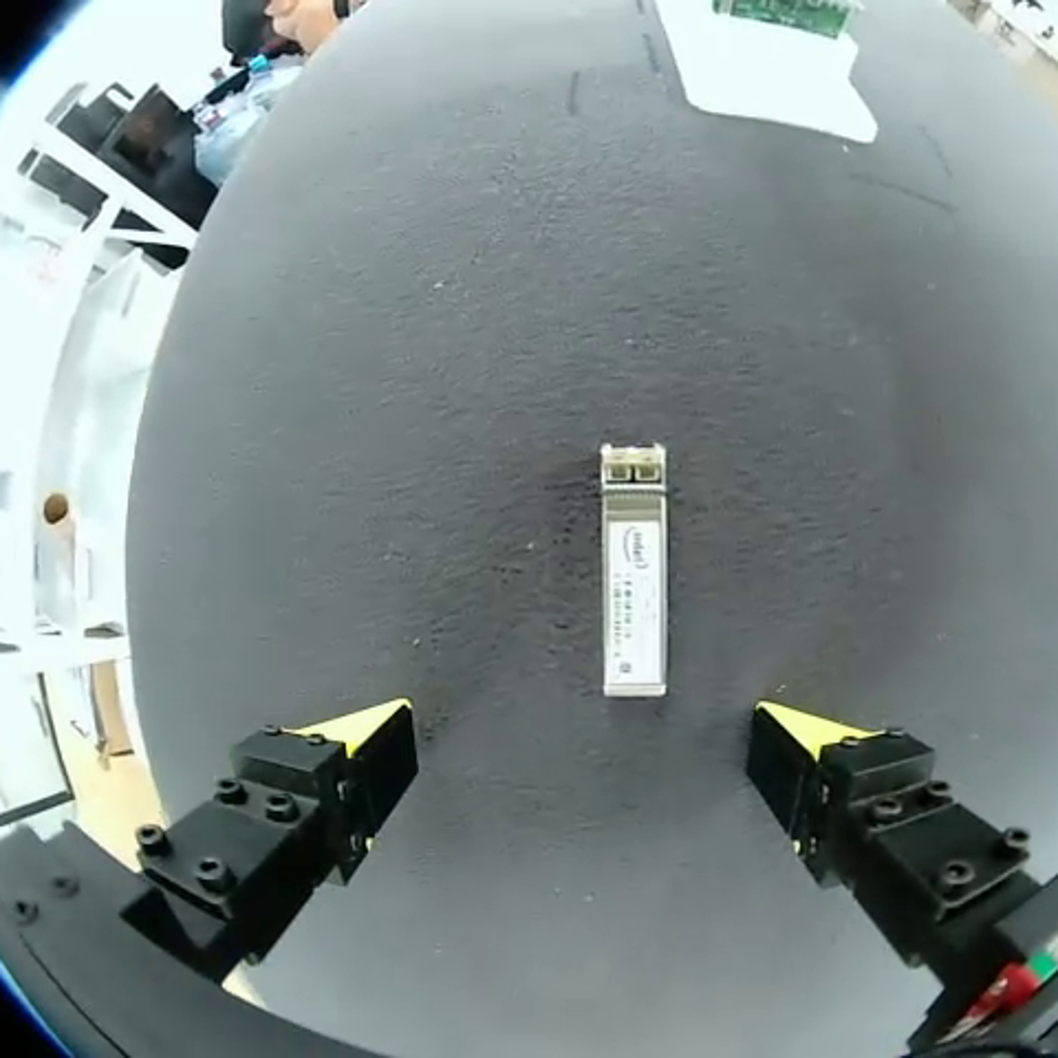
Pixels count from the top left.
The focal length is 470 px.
How long does the small silver metal optical module measure from end to end?
a. 0.06 meters
b. 0.04 meters
a. 0.06 meters

